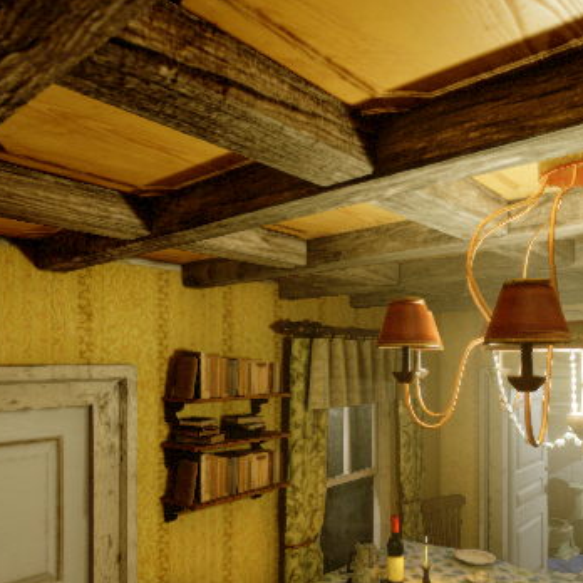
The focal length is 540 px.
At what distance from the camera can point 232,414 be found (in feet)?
10.6

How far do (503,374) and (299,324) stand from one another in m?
1.79

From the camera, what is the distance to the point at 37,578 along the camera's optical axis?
7.38 feet

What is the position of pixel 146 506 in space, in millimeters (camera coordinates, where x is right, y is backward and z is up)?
(-779, -2678, -1155)

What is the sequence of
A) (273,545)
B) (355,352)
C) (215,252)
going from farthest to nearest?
(355,352) → (273,545) → (215,252)

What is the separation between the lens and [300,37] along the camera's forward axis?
956 mm

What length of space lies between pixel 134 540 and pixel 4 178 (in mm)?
1922

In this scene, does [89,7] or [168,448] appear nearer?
[89,7]

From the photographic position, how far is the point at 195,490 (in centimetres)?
270

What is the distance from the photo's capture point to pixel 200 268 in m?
2.93

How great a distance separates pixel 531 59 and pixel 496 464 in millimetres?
4698

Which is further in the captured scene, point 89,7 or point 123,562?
point 123,562

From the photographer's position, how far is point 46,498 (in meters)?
2.32

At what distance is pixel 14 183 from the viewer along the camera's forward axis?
4.81 ft

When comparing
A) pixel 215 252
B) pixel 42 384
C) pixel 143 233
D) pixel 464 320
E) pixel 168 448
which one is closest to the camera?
pixel 143 233

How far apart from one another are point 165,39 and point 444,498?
16.2 feet

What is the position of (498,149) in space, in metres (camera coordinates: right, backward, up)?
(0.40, -1.13, 0.26)

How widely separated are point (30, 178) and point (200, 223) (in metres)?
0.49

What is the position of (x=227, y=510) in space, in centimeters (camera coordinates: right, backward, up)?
(-40, -311, -135)

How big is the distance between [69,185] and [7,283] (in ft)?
3.05

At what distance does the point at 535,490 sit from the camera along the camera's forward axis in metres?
5.55

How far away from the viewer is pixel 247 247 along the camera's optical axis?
2.17 metres

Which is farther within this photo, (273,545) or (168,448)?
(273,545)
